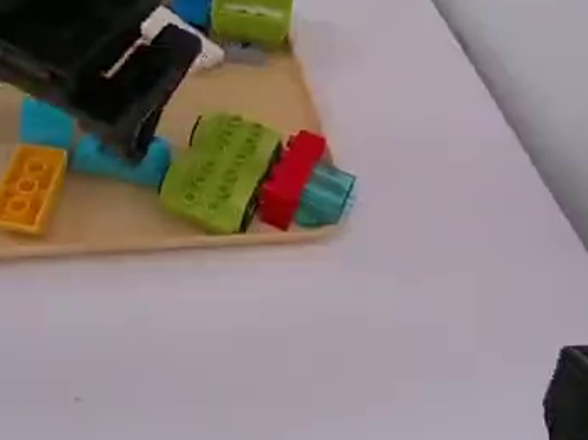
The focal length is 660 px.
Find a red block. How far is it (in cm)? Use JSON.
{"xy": [278, 196], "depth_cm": 42.0}
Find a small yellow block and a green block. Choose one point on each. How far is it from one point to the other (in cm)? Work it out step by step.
Small yellow block: pixel (27, 191), depth: about 41.6 cm
Green block: pixel (253, 5), depth: about 54.1 cm
Difference across the image: about 20.4 cm
Depth difference = 54.1 - 41.6 = 12.5 cm
Distance = sqrt(difference across the image^2 + depth difference^2) = sqrt(20.4^2 + 12.5^2) = 23.9 cm
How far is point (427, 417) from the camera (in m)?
0.36
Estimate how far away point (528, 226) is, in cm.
47.3
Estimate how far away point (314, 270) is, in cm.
42.3
